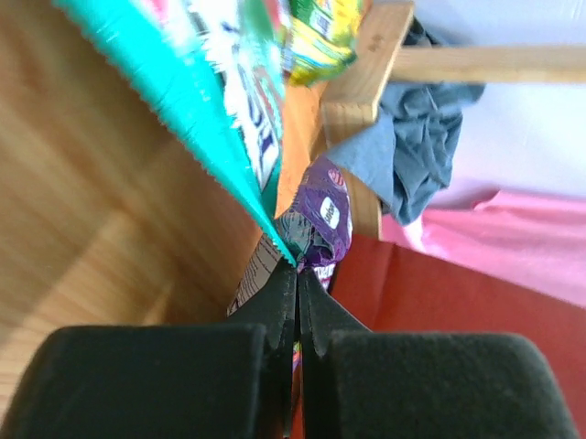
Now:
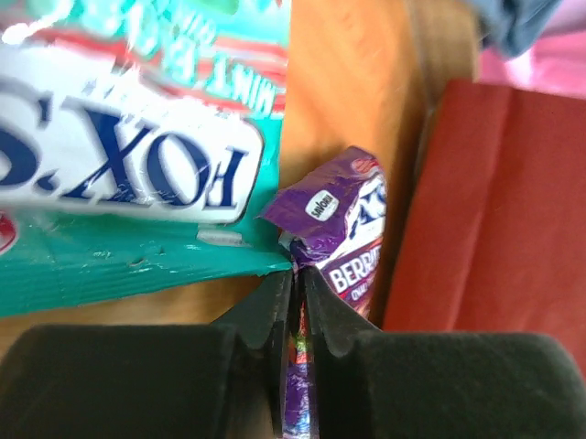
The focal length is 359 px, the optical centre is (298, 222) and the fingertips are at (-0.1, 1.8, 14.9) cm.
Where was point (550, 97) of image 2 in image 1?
[419, 254]
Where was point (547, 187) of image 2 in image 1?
[415, 321]
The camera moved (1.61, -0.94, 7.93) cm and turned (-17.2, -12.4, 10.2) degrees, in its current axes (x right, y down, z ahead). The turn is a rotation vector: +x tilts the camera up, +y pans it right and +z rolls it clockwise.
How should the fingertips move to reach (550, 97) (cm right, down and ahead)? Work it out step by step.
Same point in image 1: (419, 254)
Lens distortion: small, but the point shifts too little to triangulate reliably
Estimated depth ≈ 28.1 cm
Right of the camera ≈ 20.1 cm
Down from the camera ≈ -10.0 cm
From the fingertips = (right, down, depth) - fingertips = (20.1, -10.0, 28.1) - (-0.1, 1.8, 14.9) = (20.2, -11.8, 13.2) cm
Between the fingers? no
